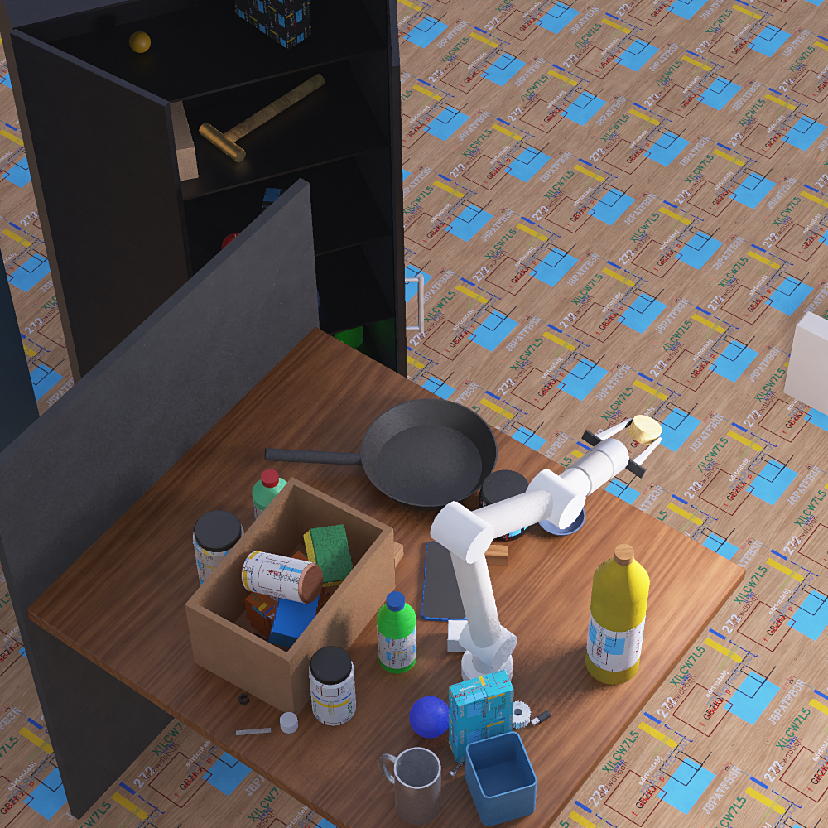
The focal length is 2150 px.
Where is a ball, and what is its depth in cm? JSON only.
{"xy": [429, 717], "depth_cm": 339.2}
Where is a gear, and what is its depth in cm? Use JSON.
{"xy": [523, 716], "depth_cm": 344.3}
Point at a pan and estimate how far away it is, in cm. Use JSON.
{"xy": [418, 453], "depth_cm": 379.9}
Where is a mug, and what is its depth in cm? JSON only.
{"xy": [415, 784], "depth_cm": 338.1}
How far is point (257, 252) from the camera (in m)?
3.682
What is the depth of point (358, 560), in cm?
360.7
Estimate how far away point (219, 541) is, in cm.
350.7
